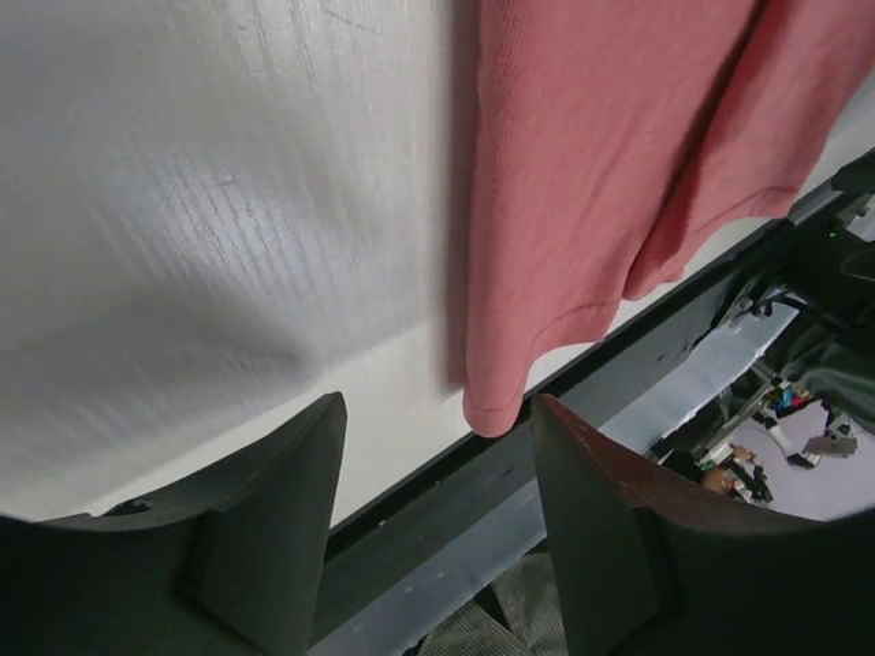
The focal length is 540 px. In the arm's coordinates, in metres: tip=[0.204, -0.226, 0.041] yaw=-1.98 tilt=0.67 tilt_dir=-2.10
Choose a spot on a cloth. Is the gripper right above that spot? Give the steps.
Cloth: pixel (645, 123)
Where the gripper would land: (374, 346)
Offset right in the image ≈ 0.099 m
Offset up in the image ≈ 0.039 m
Image right, in the arm's axes = (cos(yaw), sin(yaw)) = (cos(-1.98), sin(-1.98)) = (-0.398, -0.917)
Image up, in the arm's axes = (-sin(yaw), cos(yaw)) = (0.917, -0.398)
Move = offset right × image right + offset up × image up = 0.099 × (-0.398, -0.917) + 0.039 × (0.917, -0.398) = (-0.004, -0.106) m
Goal = tip + move = (0.204, -0.226) + (-0.004, -0.106) = (0.200, -0.332) m
Distance to move = √((-0.004)² + (-0.106)²) = 0.106 m
Lined up (within 0.02 m)? 0.106 ≥ 0.02, so no
